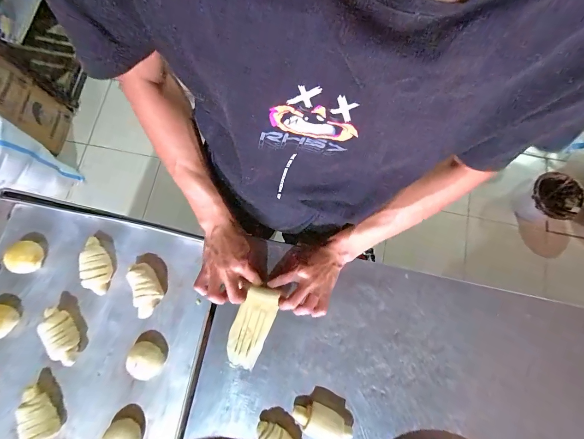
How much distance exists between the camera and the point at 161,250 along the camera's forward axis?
1.711 ft

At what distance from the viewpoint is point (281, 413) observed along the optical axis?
47.4 centimetres

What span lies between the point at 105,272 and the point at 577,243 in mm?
2022

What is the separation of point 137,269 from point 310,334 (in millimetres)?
321

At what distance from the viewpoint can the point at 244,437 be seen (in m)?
0.47

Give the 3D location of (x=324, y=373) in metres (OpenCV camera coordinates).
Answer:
(0.057, 0.270, 0.495)

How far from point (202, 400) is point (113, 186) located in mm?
1479

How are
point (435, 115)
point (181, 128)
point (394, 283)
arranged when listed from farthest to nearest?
point (394, 283) > point (181, 128) > point (435, 115)

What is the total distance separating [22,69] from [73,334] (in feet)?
4.66

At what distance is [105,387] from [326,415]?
0.37 metres

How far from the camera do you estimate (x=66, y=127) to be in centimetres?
149.4

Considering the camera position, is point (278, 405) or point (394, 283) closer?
point (278, 405)

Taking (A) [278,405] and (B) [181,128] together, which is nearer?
(B) [181,128]

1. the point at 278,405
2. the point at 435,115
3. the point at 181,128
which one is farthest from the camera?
the point at 278,405

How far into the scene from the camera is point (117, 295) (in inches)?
20.03

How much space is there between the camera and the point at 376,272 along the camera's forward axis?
537 millimetres

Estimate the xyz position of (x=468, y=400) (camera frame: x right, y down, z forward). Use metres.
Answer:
(0.309, 0.316, 0.492)

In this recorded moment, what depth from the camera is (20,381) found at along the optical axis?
0.49 meters

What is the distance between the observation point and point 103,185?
1541 mm

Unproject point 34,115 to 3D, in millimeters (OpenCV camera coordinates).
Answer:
(-1202, -486, 1316)

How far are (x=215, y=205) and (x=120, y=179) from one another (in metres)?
1.45

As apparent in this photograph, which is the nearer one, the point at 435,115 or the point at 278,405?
the point at 435,115

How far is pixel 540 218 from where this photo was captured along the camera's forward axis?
148.6 cm
